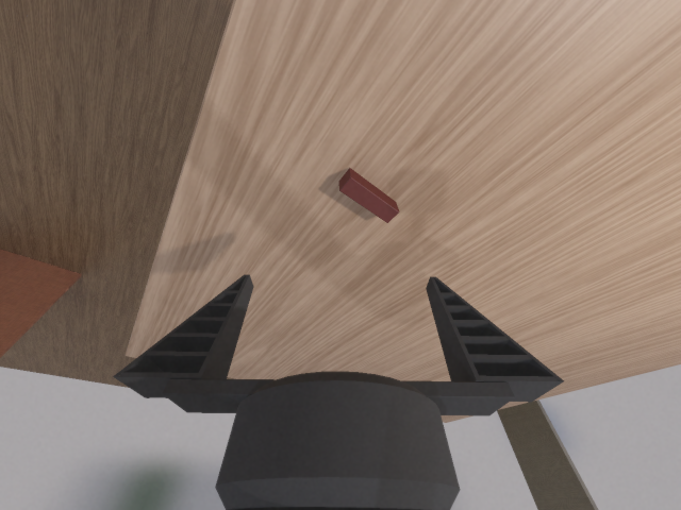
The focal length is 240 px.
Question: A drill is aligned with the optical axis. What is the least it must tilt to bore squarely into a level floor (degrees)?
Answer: 44

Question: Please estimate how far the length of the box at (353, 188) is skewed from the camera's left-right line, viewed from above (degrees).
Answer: 37

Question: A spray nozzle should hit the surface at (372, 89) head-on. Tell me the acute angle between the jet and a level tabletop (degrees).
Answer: 90

